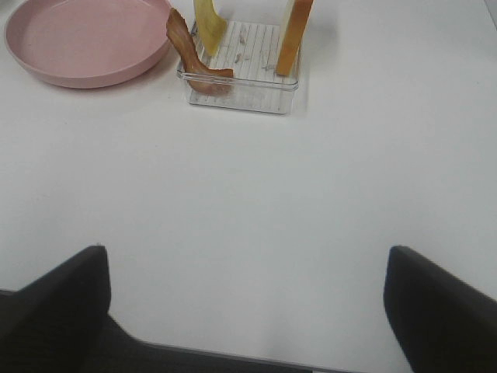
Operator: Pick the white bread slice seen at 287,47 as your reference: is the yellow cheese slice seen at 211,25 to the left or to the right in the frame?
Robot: Left
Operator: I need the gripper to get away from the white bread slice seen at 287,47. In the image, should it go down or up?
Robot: Down
